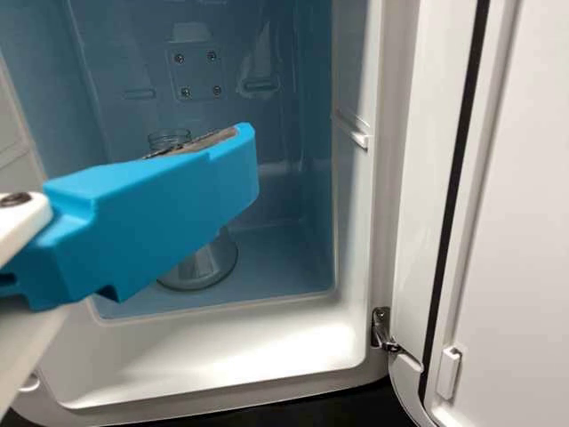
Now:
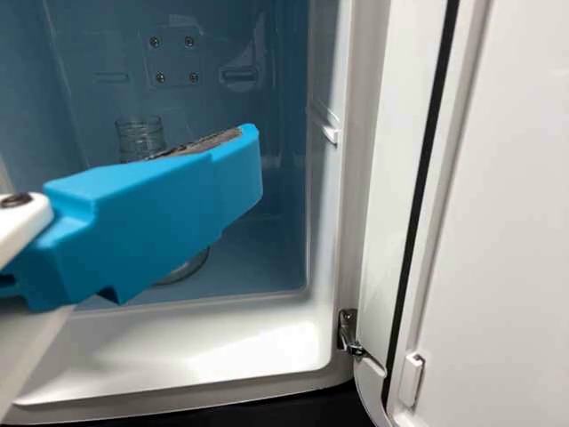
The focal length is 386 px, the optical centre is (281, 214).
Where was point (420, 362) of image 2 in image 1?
[457, 355]
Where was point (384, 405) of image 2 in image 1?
[421, 399]
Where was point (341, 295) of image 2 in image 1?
[374, 294]
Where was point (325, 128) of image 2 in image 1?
[354, 133]
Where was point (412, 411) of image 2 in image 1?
[451, 404]
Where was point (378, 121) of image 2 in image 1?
[408, 125]
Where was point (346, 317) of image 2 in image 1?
[379, 315]
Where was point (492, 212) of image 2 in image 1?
[526, 207]
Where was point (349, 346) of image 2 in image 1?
[384, 343]
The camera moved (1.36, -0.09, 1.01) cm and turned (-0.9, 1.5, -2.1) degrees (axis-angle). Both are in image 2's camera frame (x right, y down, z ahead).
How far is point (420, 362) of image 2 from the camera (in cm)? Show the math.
Same point in image 1: (457, 355)
Lens distortion: small
With the camera's turn undone = (457, 355) rotated by (0.9, -1.5, 2.1) degrees = (439, 353)
Parallax in x = 439 - 420 = 19 px
Pixels from centre = 439 - 281 = 158 px
Depth = (focal length · move right - pixels from centre · move ahead) / parallax = (386 · 1.36 - 158 · 1.01) / 19 = (524.96 - 159.58) / 19 = 365.38 / 19 = 19.2 cm
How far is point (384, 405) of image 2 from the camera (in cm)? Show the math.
Same point in image 1: (421, 399)
Lens distortion: small
With the camera's turn undone = (421, 399) rotated by (0.9, -1.5, 2.1) degrees = (402, 395)
Parallax in x = 402 - 384 = 18 px
Pixels from centre = 402 - 281 = 121 px
Depth = (focal length · move right - pixels from centre · move ahead) / parallax = (386 · 1.36 - 121 · 1.01) / 18 = (524.96 - 122.21) / 18 = 402.75 / 18 = 22.4 cm
